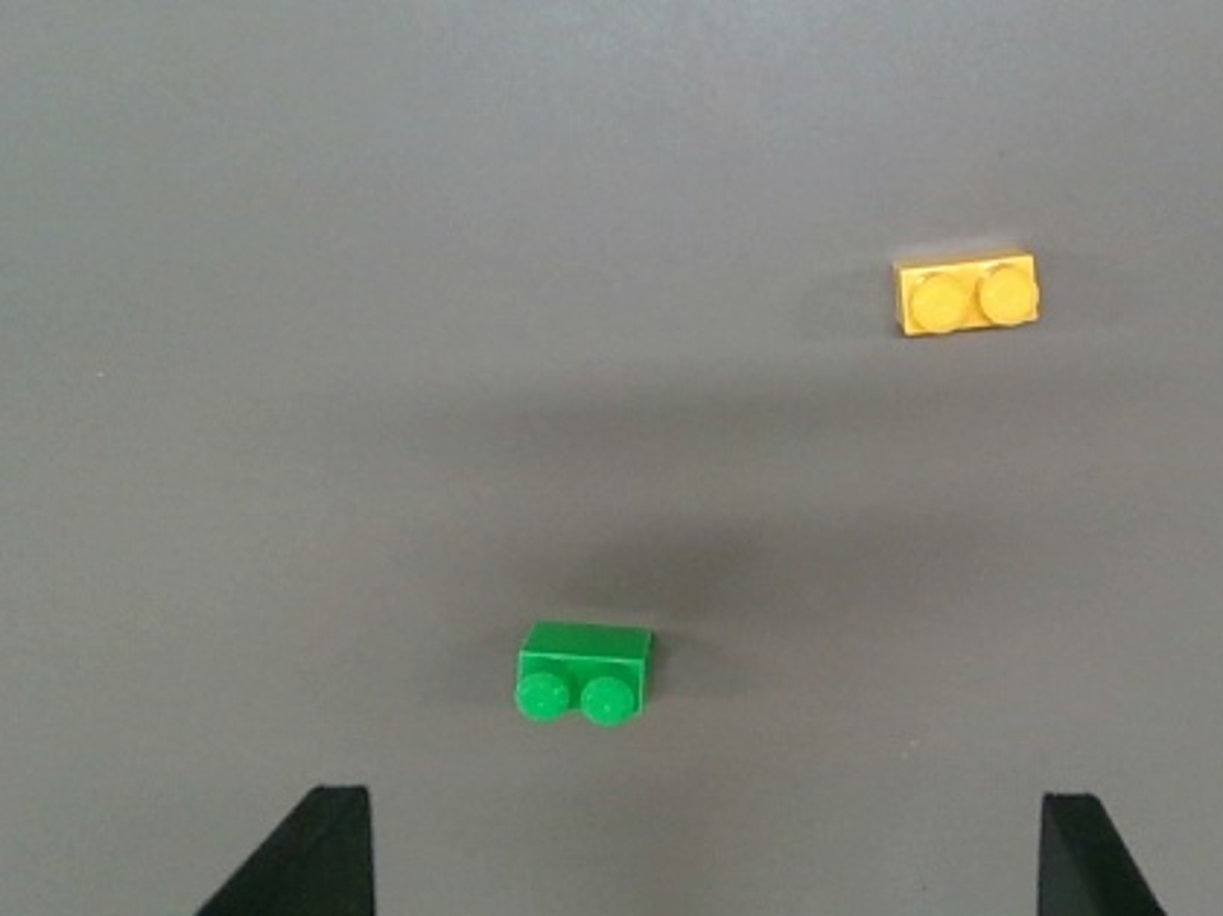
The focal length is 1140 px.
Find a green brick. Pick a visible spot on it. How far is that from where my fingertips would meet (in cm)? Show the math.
Where the fingertips would meet: pixel (711, 816), depth ≈ 16.4 cm
Green brick: pixel (591, 672), depth ≈ 56.8 cm
Forward = object depth - fingertip depth = 56.8 - 16.4 = 40.4 cm
Right of the fingertips ≈ -8.6 cm
Down from the fingertips ≈ 8.0 cm
Total distance = √(forward² + right² + down²) = √(40.4² + (-8.6)² + 8.0²) = 42.1 cm
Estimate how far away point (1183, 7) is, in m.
0.533
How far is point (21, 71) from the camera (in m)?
0.532
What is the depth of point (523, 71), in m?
0.536
